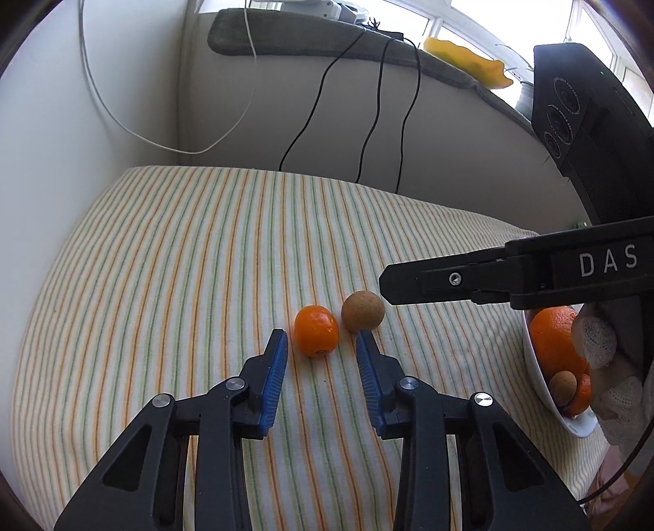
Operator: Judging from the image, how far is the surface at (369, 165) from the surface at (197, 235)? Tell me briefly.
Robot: The distance separating the surface at (369, 165) and the surface at (197, 235) is roughly 33.0cm.
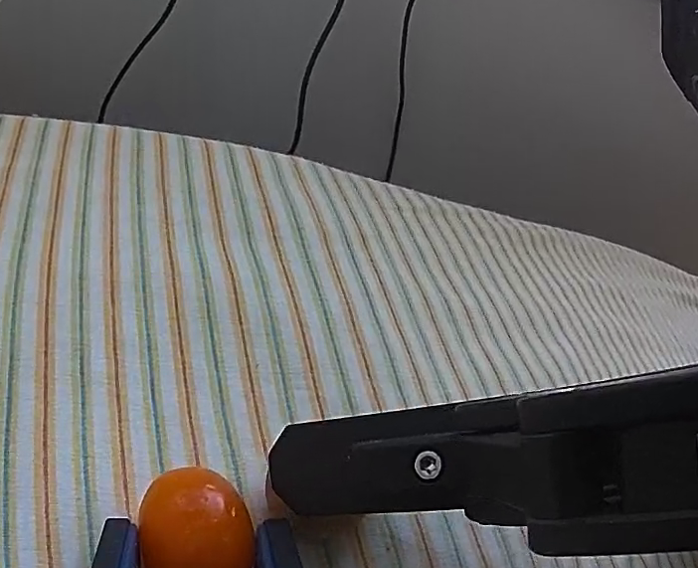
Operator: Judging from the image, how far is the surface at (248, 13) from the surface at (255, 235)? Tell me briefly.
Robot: The distance separating the surface at (248, 13) and the surface at (255, 235) is roughly 21.0cm.
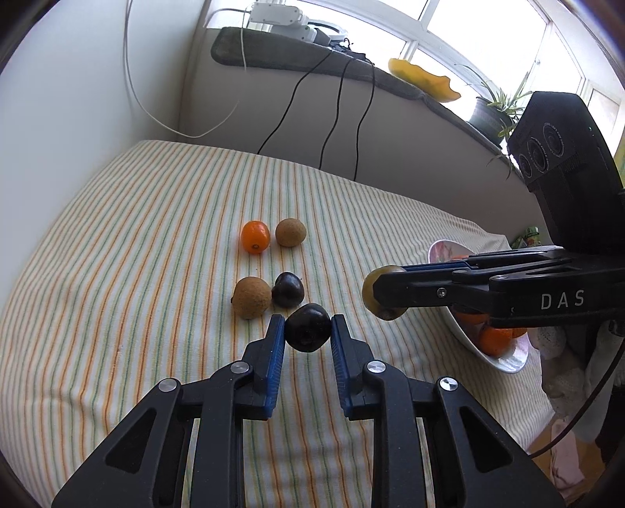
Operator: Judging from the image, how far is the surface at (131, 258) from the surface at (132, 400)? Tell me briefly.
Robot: The distance separating the surface at (131, 258) and the surface at (132, 400) is roughly 10.5cm.
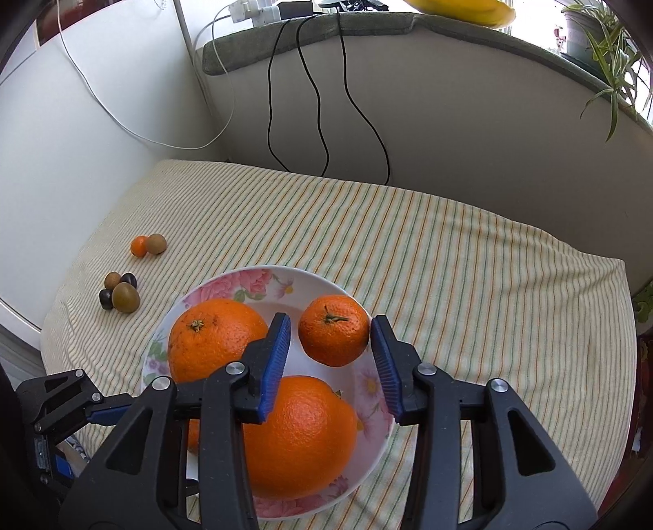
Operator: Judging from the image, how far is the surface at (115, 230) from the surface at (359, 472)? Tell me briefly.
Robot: The distance separating the surface at (115, 230) and the surface at (359, 472) is roughly 44.7cm.
